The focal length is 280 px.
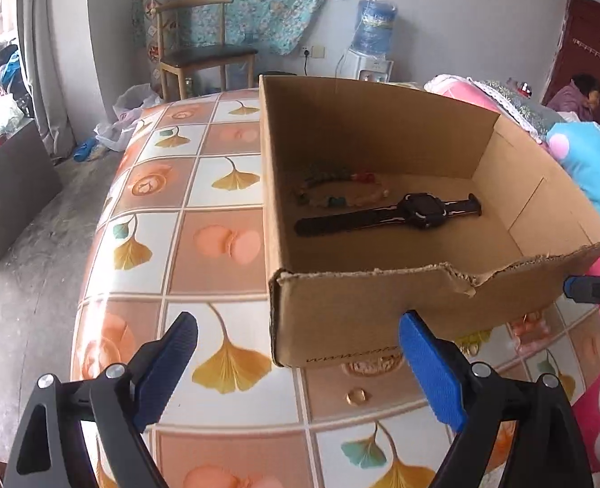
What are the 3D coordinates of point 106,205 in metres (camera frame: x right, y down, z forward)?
(-0.236, -0.046, 0.276)

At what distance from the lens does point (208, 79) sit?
149.9cm

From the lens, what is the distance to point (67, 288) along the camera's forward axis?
0.646 m

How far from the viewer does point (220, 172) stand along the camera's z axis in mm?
296

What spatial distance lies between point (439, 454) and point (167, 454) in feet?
0.576

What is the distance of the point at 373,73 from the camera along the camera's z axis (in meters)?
1.476

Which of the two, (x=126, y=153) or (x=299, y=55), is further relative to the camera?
(x=299, y=55)

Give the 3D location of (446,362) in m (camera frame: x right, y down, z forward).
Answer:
(0.046, 0.037, 0.072)

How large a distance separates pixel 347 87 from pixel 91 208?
1.084 m

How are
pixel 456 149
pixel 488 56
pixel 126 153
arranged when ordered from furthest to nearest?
pixel 488 56
pixel 126 153
pixel 456 149

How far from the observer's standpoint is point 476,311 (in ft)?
0.413

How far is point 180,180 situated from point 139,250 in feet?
0.334

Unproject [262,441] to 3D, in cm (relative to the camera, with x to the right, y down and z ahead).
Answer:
(-2.2, 11.9, 13.4)

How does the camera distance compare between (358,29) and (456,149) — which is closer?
(456,149)

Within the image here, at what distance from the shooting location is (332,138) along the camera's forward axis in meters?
0.275

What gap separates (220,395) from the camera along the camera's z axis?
5.96 inches

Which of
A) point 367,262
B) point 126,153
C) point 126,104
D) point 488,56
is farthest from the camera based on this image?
point 488,56

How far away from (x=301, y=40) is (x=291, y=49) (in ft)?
0.405

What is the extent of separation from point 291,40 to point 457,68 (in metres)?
1.362

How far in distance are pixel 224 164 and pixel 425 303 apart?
27.2 cm

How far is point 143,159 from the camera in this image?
0.310 metres

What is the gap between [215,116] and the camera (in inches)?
15.52

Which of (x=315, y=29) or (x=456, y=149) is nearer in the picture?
(x=456, y=149)
